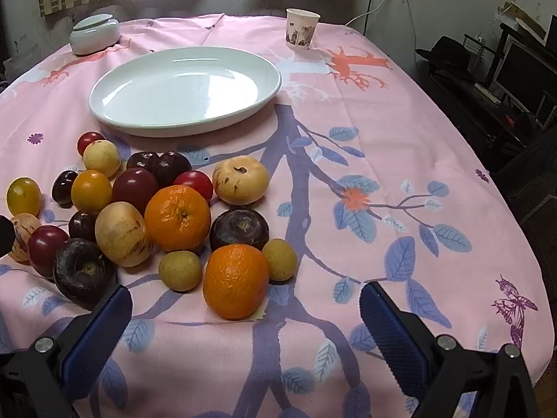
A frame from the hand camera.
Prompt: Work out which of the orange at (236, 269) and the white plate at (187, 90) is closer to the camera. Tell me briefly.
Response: Looks like the orange.

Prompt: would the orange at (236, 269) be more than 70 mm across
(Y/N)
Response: N

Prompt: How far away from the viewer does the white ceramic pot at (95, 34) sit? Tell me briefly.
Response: 490 mm or so.

